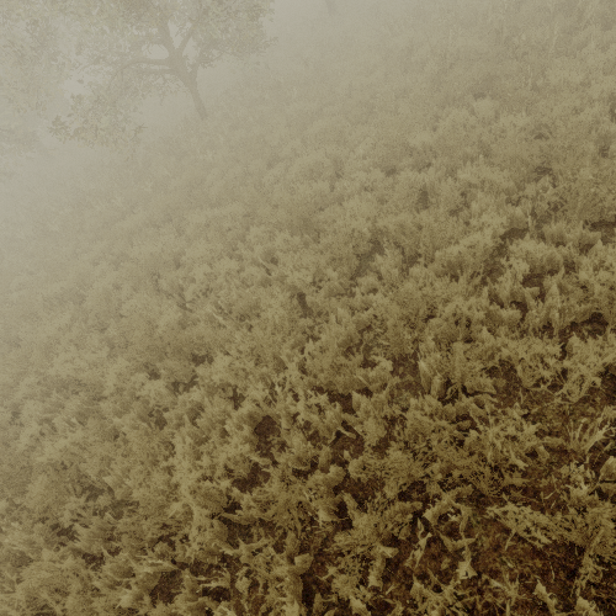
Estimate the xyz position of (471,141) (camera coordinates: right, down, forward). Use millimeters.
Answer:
(2684, -2709, 6518)

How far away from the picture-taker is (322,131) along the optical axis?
8561 mm

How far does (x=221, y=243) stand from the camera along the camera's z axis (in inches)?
286

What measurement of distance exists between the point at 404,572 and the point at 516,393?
196 cm

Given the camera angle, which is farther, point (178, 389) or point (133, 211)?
point (133, 211)

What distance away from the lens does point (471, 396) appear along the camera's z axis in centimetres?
394

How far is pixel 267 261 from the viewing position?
7.19 metres

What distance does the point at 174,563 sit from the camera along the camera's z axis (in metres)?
3.94

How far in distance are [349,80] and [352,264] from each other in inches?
297

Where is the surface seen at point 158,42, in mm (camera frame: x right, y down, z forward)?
(-4460, -7926, 12569)

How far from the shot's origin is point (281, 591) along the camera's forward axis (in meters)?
3.16

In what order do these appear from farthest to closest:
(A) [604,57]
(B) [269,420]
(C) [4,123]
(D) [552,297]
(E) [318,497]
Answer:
(C) [4,123] > (A) [604,57] > (B) [269,420] > (D) [552,297] > (E) [318,497]

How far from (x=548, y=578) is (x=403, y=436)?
4.84 feet

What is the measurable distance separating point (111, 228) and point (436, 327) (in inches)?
381

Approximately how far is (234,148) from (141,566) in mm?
10178

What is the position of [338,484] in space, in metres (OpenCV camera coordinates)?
(0.31, 1.78, 3.84)

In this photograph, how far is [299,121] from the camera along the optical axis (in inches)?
433

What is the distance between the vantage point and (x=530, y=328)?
4.15m

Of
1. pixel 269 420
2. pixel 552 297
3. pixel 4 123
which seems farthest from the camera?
pixel 4 123

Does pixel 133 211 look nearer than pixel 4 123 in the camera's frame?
Yes

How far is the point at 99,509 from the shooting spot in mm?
4727

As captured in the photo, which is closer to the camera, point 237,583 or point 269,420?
point 237,583

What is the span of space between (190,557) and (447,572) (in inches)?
98.6
